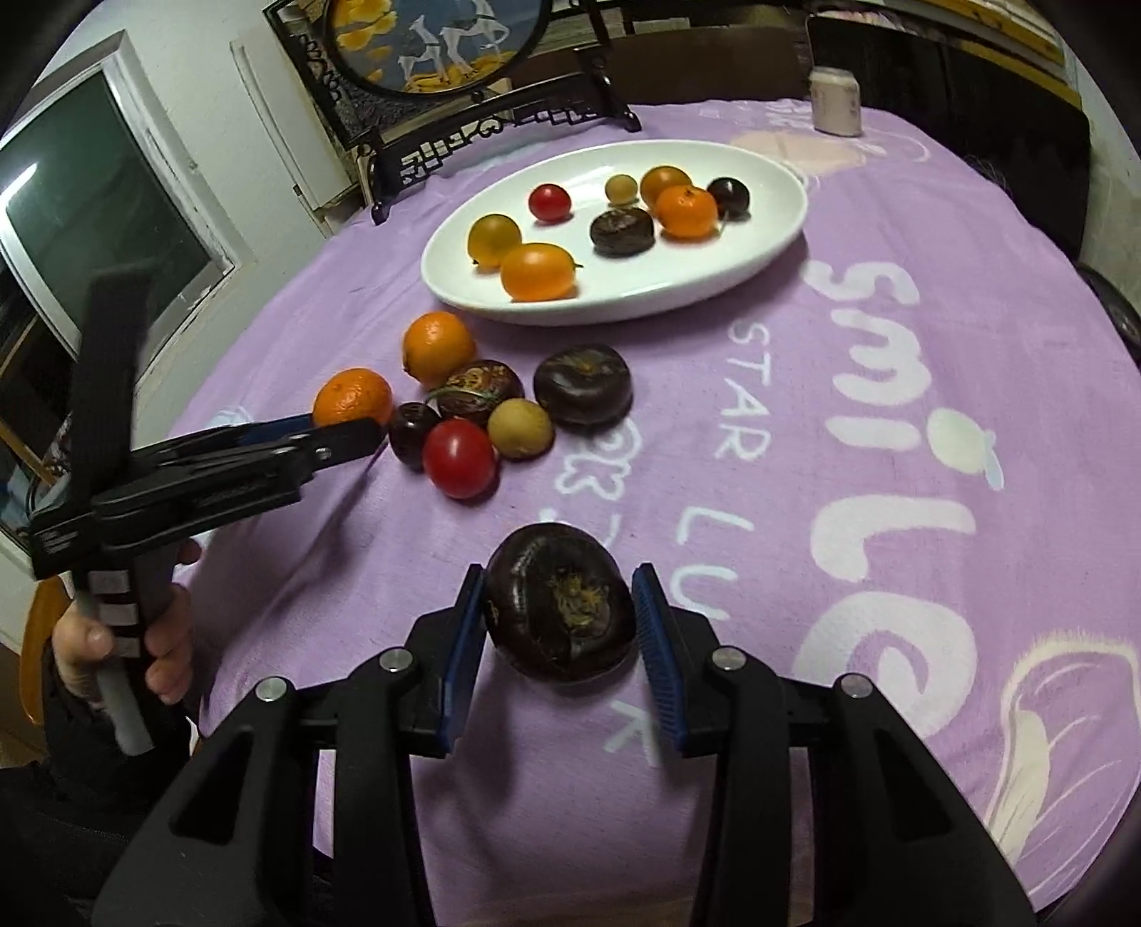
The way the dark rough-shelled fruit at <556, 597> must go, vertically in the frame, to land at the red tomato-like fruit at <457, 448> is up.
Pushing the dark rough-shelled fruit at <556, 597> to the red tomato-like fruit at <457, 448> moves it, in depth from the camera, farther
